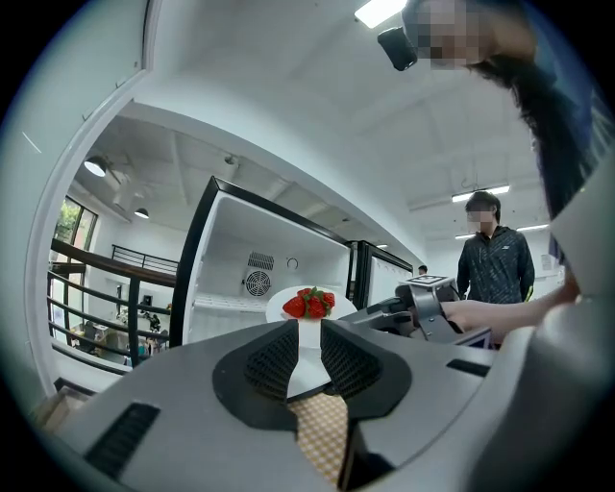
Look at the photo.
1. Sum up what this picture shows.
It is a wide-angle view past a gripper toward some strawberries in front of an open white compartment, with people nearby.
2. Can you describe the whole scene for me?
A gripper with dark ribbed jaws is in the foreground of a bright white room, with red strawberries on a white surface just beyond it. Behind them is an open white compartment with a fan grille, and a railing and windows are off to the left. A person in a dark jacket stands on the right, and another person is partly in view close to the camera.
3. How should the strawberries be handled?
Gently, without squeezing them.
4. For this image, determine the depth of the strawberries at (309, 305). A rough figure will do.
222 mm
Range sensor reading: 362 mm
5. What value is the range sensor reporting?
362 mm
